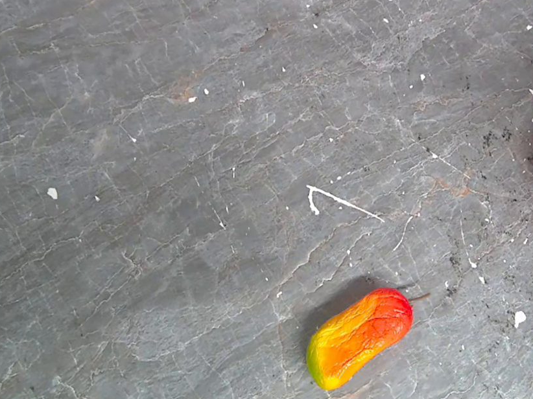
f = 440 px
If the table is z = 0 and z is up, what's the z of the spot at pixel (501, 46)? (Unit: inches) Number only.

0.0

